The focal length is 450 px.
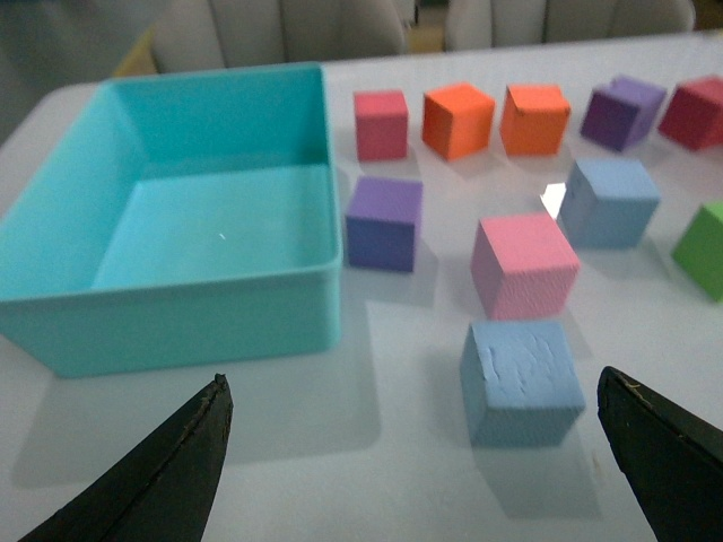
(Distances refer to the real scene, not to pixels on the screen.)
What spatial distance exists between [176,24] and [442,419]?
0.866 m

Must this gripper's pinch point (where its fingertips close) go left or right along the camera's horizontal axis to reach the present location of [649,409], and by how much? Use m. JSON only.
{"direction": "right", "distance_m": 0.045}

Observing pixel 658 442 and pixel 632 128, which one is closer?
pixel 658 442

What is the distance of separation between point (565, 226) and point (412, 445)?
27.3cm

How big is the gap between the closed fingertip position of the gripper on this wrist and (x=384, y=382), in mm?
239

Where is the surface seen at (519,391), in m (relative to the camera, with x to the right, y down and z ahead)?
(0.091, 0.065, 0.258)

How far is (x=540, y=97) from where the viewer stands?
507mm

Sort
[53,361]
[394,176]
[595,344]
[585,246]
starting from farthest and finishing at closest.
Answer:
1. [394,176]
2. [585,246]
3. [595,344]
4. [53,361]

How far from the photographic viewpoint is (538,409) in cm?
25.2

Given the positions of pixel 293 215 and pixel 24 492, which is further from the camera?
pixel 293 215

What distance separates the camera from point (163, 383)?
338 mm

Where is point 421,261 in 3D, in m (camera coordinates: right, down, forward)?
(0.057, -0.015, 0.420)

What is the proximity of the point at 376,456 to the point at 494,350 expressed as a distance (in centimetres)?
10.4

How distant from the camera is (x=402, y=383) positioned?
0.333 meters

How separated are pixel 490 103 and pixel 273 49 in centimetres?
60.1

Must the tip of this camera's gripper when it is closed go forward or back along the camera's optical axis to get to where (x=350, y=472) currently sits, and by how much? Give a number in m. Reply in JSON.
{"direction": "forward", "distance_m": 0.188}

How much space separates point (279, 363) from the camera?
13.71 inches

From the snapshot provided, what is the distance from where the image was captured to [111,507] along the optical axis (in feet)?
0.210

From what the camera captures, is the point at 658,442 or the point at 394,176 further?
the point at 394,176

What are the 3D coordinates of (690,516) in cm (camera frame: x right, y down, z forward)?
(5.6, 4.1, 7.6)

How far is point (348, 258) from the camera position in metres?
0.405

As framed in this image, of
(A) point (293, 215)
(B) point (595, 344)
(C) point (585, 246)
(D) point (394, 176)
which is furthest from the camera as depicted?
(D) point (394, 176)

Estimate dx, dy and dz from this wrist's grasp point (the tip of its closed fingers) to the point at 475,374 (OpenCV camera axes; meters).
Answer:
(0.064, 0.040, 0.185)

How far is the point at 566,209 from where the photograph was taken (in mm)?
440

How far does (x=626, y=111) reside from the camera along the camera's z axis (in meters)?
0.501

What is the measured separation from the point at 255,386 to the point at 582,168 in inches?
13.38

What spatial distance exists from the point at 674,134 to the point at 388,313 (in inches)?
17.54
